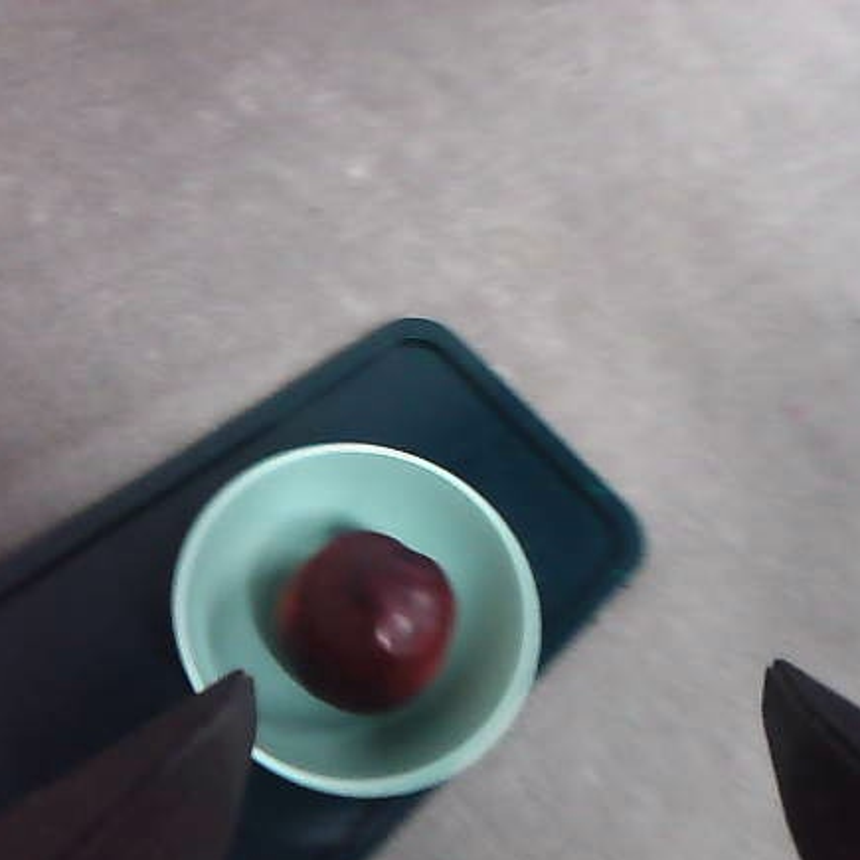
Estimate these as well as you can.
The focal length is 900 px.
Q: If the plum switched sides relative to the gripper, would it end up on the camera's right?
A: yes
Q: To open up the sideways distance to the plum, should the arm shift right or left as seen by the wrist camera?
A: right
